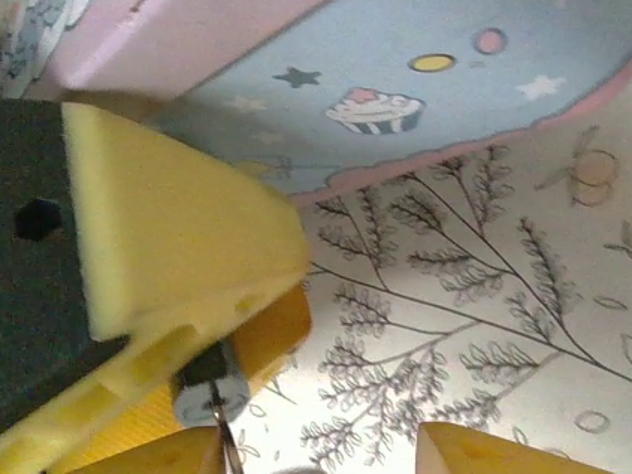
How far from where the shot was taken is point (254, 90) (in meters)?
0.089

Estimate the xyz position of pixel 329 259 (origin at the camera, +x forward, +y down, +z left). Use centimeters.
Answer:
(17.5, 0.7, -0.4)

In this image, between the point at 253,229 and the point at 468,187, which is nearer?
the point at 253,229

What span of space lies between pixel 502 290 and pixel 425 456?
67 millimetres

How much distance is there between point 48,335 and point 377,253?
0.110 m

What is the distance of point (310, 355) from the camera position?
0.173 metres

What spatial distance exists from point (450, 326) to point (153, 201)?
0.311 ft

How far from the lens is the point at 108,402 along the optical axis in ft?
0.266

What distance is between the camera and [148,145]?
0.085 m

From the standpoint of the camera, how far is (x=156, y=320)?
74 mm

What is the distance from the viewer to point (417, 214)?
16.1 cm

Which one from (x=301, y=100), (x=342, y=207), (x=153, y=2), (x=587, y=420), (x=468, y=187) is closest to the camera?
(x=153, y=2)

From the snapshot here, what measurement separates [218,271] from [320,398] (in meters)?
0.097

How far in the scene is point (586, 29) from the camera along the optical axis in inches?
3.29

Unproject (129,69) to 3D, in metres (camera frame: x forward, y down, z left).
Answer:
(0.083, -0.024, 0.027)

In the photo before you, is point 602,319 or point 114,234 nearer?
point 114,234

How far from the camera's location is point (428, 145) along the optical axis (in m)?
0.110
